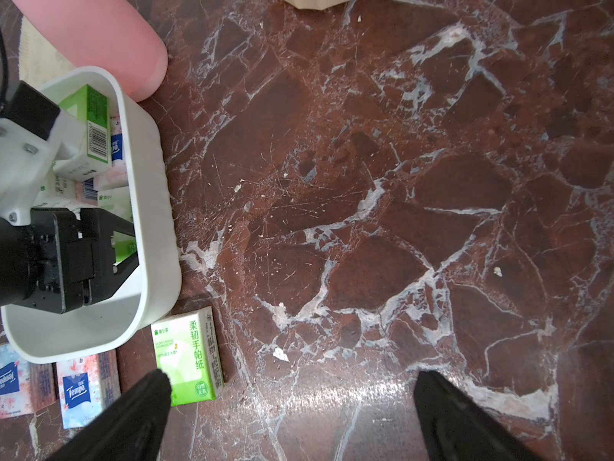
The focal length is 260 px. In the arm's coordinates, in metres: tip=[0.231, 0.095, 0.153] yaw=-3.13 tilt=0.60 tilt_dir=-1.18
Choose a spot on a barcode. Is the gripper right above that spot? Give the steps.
Barcode: at (97, 133)
Going straight down, the gripper lands at: (333, 306)
Offset right in the picture ≈ -0.222 m
Offset up in the picture ≈ 0.153 m
Picture right, in the arm's axes = (cos(yaw), sin(yaw)) = (cos(-3.13), sin(-3.13)) = (-1.000, -0.012)
Picture up, in the arm's axes = (-sin(yaw), cos(yaw)) = (0.012, -1.000)
Move = offset right × picture right + offset up × picture up = -0.222 × (-1.000, -0.012) + 0.153 × (0.012, -1.000) = (0.224, -0.150) m
New position = tip + move = (0.231, 0.095) + (0.224, -0.150) = (0.455, -0.055) m
Length of the move = √(0.224² + (-0.150)²) = 0.270 m
Lined up (within 0.02 m)? 0.270 ≥ 0.02, so no
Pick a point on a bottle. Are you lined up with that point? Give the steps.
Bottle: at (99, 32)
Going straight down, the gripper lands at: (333, 306)
Offset right in the picture ≈ -0.202 m
Offset up in the picture ≈ 0.231 m
Picture right, in the arm's axes = (cos(yaw), sin(yaw)) = (cos(-3.13), sin(-3.13)) = (-1.000, -0.012)
Picture up, in the arm's axes = (-sin(yaw), cos(yaw)) = (0.012, -1.000)
Move = offset right × picture right + offset up × picture up = -0.202 × (-1.000, -0.012) + 0.231 × (0.012, -1.000) = (0.205, -0.229) m
New position = tip + move = (0.231, 0.095) + (0.205, -0.229) = (0.436, -0.134) m
Length of the move = √(0.205² + (-0.229)²) = 0.307 m
Lined up (within 0.02 m)? 0.307 ≥ 0.02, so no
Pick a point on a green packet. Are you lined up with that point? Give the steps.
Green packet: at (184, 335)
Going straight down, the gripper lands at: (333, 306)
Offset right in the picture ≈ -0.133 m
Offset up in the picture ≈ -0.025 m
Picture right, in the arm's axes = (cos(yaw), sin(yaw)) = (cos(-3.13), sin(-3.13)) = (-1.000, -0.012)
Picture up, in the arm's axes = (-sin(yaw), cos(yaw)) = (0.012, -1.000)
Move = offset right × picture right + offset up × picture up = -0.133 × (-1.000, -0.012) + (-0.025) × (0.012, -1.000) = (0.133, 0.027) m
New position = tip + move = (0.231, 0.095) + (0.133, 0.027) = (0.364, 0.122) m
Length of the move = √(0.133² + 0.027²) = 0.136 m
Lined up (within 0.02 m)? 0.136 ≥ 0.02, so no
